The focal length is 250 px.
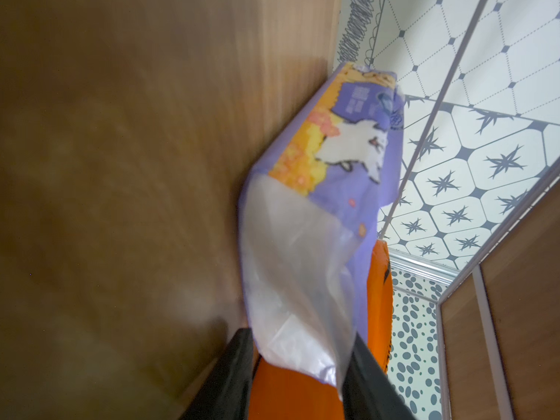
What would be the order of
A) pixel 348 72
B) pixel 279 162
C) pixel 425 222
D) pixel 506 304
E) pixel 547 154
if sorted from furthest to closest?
pixel 425 222 → pixel 547 154 → pixel 506 304 → pixel 348 72 → pixel 279 162

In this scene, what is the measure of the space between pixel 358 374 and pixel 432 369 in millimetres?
585

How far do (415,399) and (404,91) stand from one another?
0.528m

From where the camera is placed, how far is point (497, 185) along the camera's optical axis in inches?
14.98

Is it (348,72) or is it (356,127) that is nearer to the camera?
(356,127)

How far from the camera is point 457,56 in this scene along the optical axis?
0.278 m

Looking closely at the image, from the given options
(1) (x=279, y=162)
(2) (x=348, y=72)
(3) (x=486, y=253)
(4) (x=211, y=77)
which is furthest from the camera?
(3) (x=486, y=253)

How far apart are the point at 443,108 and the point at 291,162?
351 mm

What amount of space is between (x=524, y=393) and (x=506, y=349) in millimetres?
26

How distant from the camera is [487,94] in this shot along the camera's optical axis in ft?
0.962

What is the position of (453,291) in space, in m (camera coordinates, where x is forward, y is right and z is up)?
(0.242, 0.175, -0.076)

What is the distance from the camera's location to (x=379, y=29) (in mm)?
289

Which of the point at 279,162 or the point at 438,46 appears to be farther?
the point at 438,46

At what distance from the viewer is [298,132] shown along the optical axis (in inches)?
3.71

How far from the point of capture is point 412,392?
485 millimetres

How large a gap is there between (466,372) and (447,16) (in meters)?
0.330

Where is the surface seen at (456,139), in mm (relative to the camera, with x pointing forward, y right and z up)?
(352, 263, 99)

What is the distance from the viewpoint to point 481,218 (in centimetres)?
44.3

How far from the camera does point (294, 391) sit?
0.134m

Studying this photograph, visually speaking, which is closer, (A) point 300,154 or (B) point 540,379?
(A) point 300,154

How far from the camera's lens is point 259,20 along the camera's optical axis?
61 mm

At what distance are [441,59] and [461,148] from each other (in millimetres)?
136

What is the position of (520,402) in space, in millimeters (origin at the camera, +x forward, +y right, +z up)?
(142, 142, -107)
